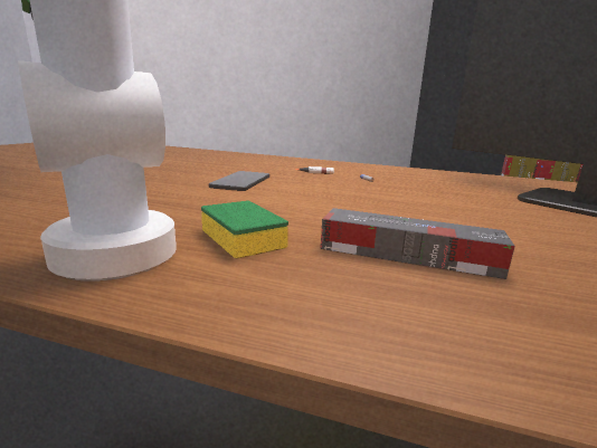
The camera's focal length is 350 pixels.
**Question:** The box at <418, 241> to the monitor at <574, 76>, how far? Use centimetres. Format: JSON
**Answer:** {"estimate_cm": 55.1}

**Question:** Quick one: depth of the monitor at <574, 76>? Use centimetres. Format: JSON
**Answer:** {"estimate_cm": 61.8}

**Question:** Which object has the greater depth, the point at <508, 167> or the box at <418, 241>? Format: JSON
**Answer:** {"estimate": "point at <508, 167>"}

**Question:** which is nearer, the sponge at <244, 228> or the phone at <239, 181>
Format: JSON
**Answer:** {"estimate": "sponge"}

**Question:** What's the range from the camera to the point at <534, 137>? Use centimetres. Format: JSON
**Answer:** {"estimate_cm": 68.2}

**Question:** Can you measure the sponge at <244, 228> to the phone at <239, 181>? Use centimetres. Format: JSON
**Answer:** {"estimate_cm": 34.8}

